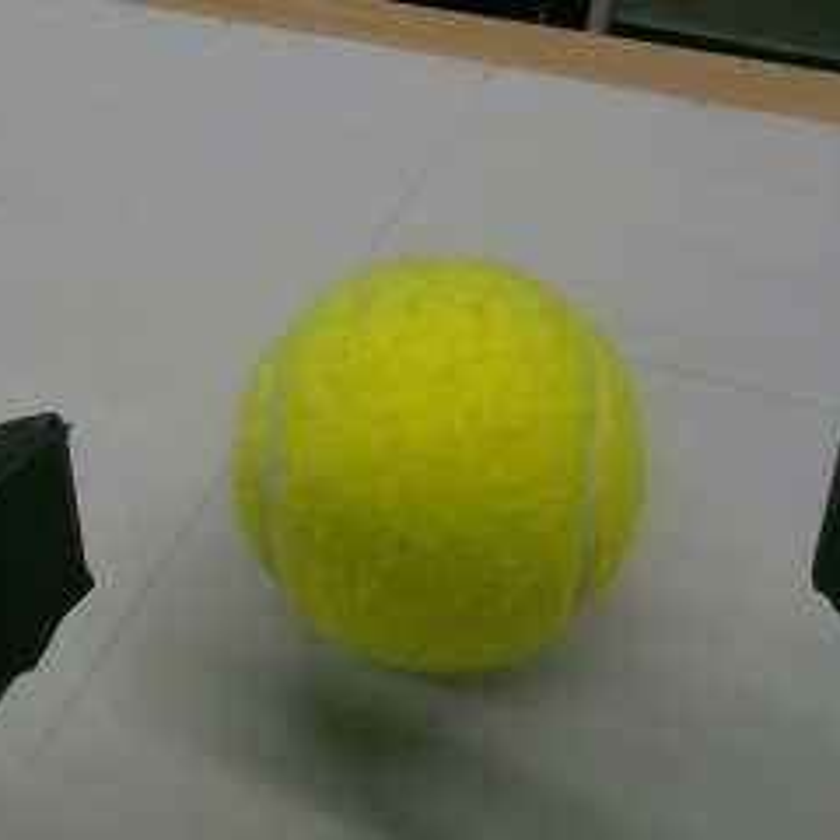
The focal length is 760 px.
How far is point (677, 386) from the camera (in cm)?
18.6
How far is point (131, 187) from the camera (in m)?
0.241
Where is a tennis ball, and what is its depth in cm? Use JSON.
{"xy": [439, 453], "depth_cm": 9.5}
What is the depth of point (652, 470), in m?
0.169
